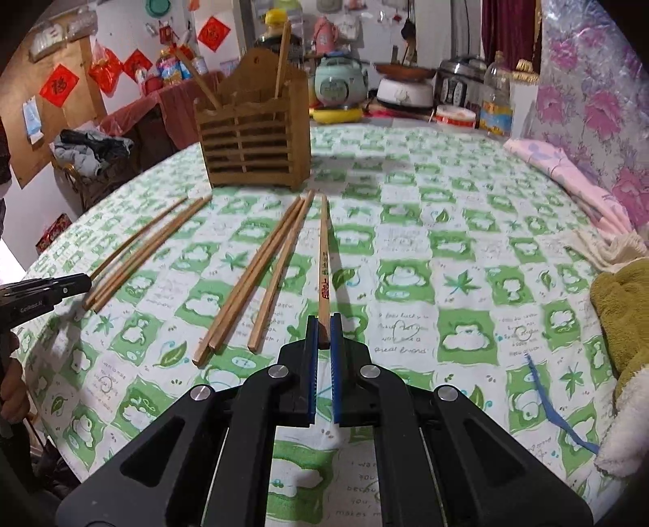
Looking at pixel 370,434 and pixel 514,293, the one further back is pixel 514,293.
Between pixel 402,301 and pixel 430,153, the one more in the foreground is pixel 402,301.
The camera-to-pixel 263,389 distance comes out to 0.065 m.
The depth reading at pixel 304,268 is 0.197 m.
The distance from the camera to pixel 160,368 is 0.128 m.
